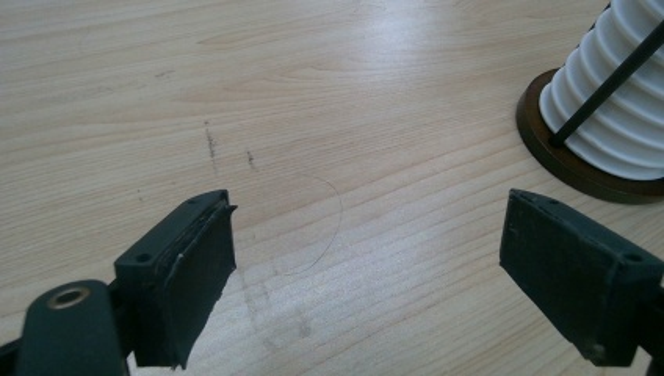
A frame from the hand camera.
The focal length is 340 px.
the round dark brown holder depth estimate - 0.210 meters
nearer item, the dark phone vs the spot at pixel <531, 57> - not in frame
